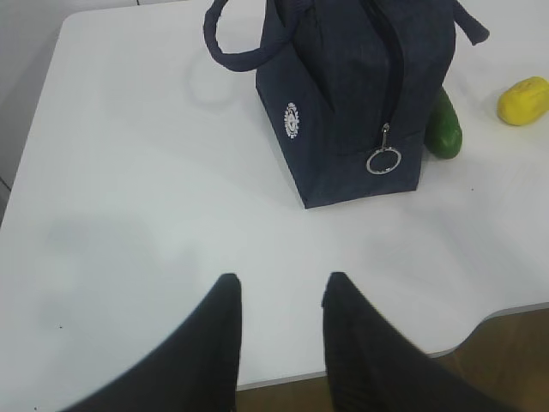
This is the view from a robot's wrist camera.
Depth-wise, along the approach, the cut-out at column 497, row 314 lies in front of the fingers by 21.3 centimetres.
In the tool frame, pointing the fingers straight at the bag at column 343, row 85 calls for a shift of 5.0 centimetres to the right and 3.2 centimetres up.
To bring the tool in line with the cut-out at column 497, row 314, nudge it right.
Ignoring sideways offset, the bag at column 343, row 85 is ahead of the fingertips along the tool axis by 23.6 centimetres.
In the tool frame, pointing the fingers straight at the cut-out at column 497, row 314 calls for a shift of 19.4 centimetres to the right and 16.4 centimetres down.
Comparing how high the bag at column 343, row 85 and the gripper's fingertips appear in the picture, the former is higher.
